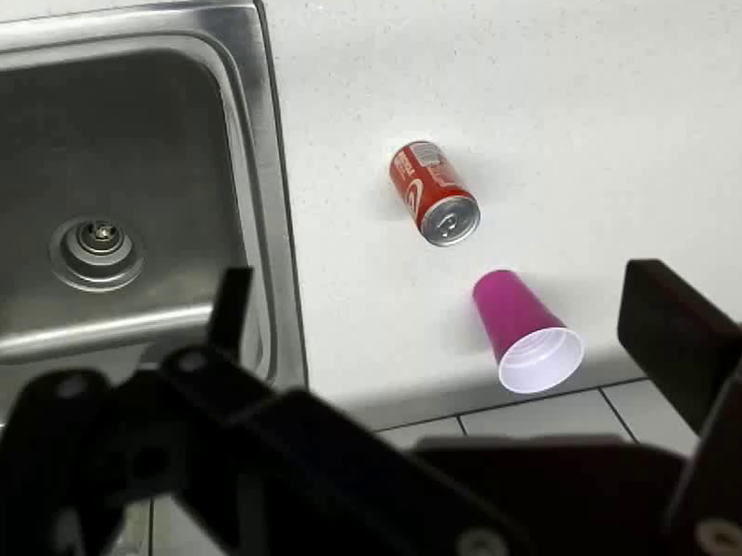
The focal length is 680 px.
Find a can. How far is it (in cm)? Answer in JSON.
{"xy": [440, 202], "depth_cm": 59.1}
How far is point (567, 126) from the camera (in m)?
0.684
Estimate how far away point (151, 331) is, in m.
0.873
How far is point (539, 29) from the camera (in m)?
0.622
